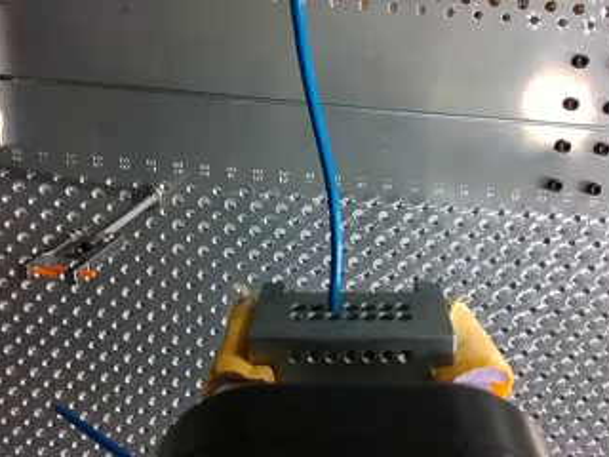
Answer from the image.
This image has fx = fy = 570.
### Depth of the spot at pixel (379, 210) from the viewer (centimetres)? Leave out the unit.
44

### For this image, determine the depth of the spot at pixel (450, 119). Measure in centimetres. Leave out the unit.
42

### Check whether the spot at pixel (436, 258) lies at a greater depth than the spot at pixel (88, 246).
Yes

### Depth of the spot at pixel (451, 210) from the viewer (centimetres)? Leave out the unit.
44

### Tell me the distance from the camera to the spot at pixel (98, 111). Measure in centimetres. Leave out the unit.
43

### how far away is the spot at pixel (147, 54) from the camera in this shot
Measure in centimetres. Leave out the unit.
42

